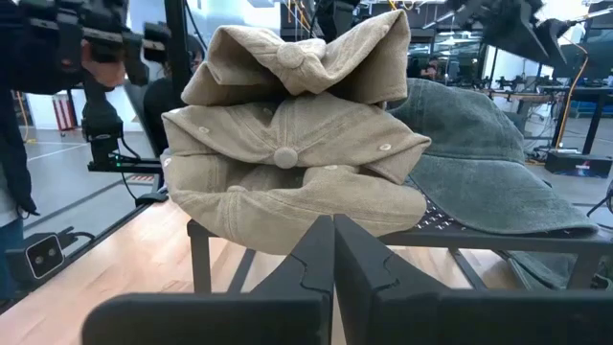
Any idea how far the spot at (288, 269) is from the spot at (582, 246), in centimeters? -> 26.2 cm
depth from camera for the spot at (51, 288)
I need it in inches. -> 14.8 in
